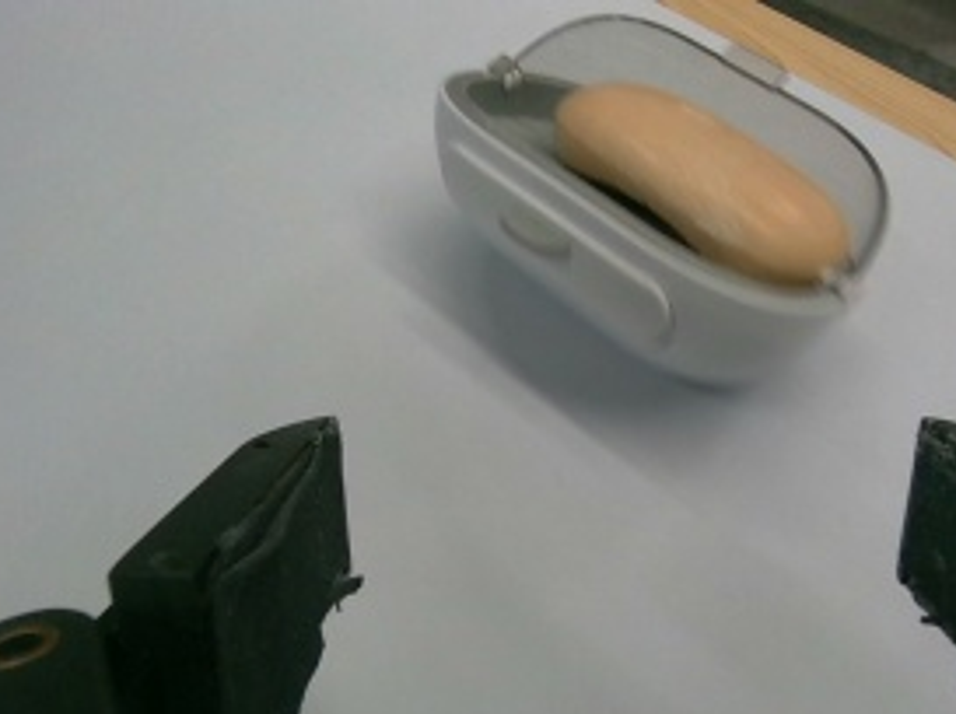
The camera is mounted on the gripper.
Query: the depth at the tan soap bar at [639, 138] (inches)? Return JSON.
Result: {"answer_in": 7.5}
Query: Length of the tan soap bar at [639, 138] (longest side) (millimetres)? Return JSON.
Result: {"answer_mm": 82}
